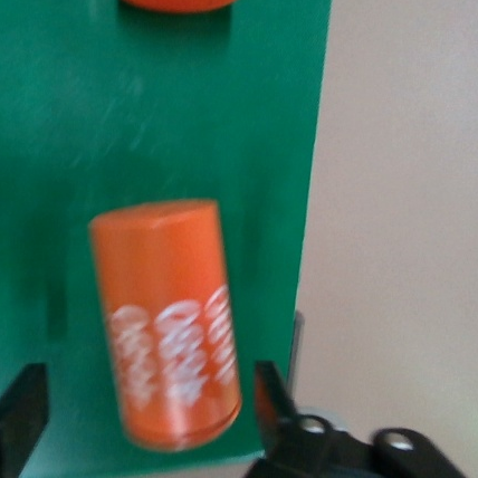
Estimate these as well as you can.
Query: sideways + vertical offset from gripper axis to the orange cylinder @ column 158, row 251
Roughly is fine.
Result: 0 cm to the right / 5 cm up
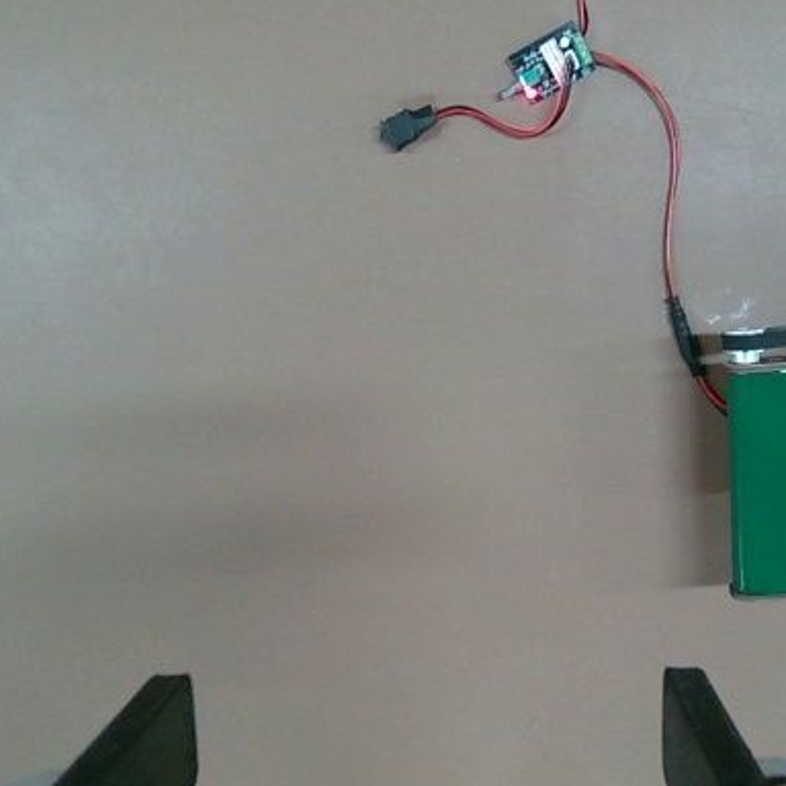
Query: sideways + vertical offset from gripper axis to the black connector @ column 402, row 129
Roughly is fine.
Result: 4 cm to the left / 20 cm up
